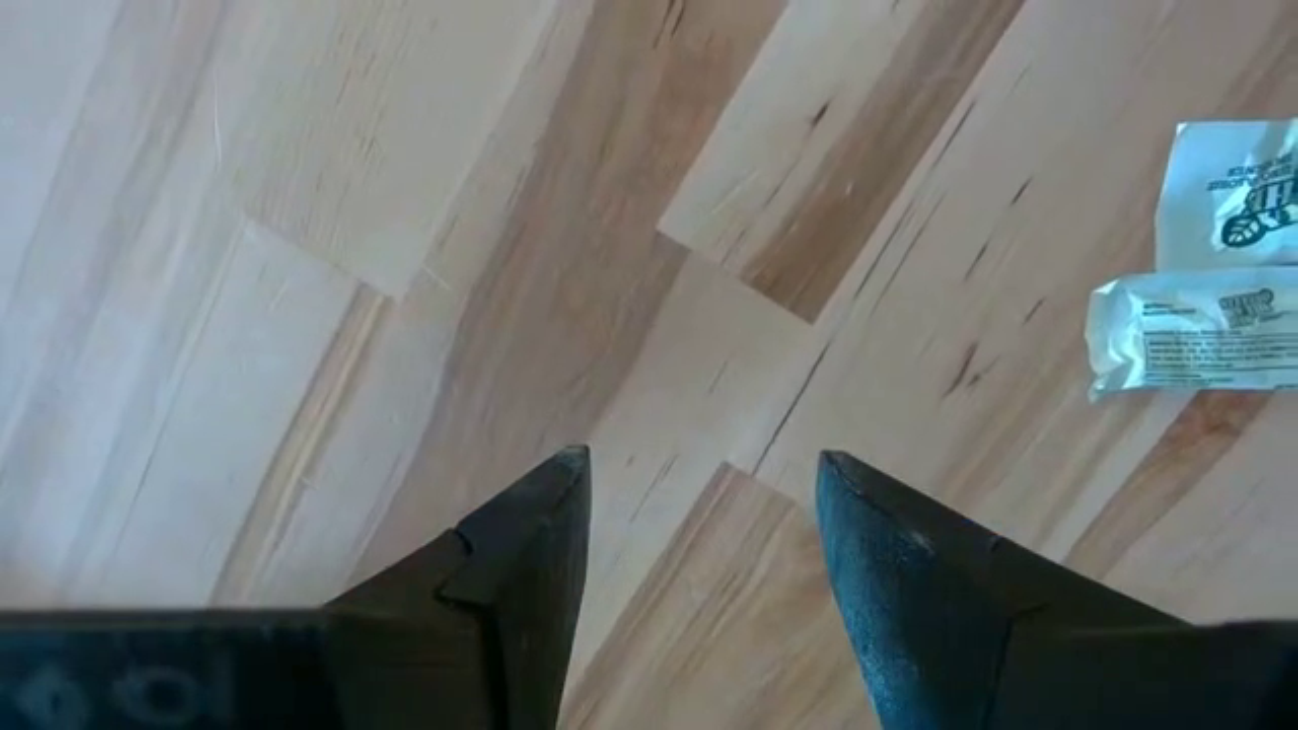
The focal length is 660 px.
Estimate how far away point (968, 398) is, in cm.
16.0
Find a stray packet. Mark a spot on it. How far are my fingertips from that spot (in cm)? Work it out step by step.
Where the fingertips would meet: at (714, 485), depth ≈ 11.0 cm
Stray packet: at (1228, 203), depth ≈ 14.6 cm
Forward = object depth - fingertip depth = 14.6 - 11.0 = 3.6 cm
Right of the fingertips ≈ 11.9 cm
Down from the fingertips ≈ -5.7 cm
Distance = √(forward² + right² + down²) = √(3.6² + 11.9² + (-5.7)²) = 13.7 cm
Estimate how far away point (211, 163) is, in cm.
15.7
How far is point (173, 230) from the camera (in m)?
0.160
